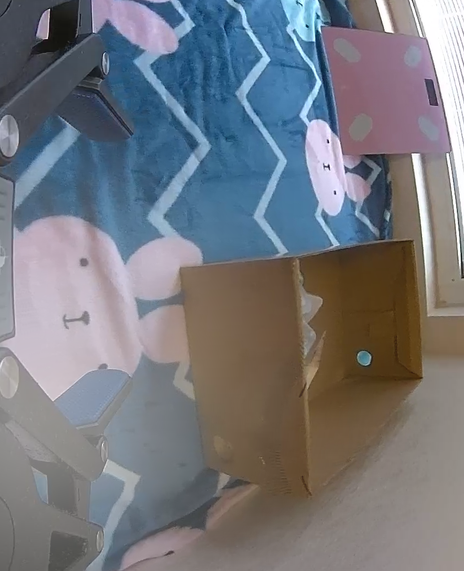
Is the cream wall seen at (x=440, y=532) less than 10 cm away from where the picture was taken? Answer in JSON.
{"result": false}
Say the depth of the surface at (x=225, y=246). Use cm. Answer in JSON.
{"result_cm": 43.9}
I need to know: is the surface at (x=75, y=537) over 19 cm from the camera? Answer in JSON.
{"result": false}
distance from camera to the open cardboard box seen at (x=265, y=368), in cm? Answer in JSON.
{"result_cm": 33.6}
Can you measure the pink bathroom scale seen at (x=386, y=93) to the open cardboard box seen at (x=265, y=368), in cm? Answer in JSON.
{"result_cm": 61.0}
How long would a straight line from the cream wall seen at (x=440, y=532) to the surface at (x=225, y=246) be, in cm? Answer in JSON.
{"result_cm": 36.8}
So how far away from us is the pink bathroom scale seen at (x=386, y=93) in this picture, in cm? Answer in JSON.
{"result_cm": 68.0}
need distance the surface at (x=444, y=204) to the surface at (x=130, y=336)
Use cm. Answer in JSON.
{"result_cm": 71.4}
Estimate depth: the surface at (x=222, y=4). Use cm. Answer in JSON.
{"result_cm": 43.9}
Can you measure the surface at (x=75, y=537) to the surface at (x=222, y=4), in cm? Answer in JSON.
{"result_cm": 55.4}
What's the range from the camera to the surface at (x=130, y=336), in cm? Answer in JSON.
{"result_cm": 34.1}
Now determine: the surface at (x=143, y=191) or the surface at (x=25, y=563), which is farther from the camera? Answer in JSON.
{"result": "surface at (x=143, y=191)"}
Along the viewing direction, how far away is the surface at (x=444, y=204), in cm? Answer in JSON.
{"result_cm": 77.0}
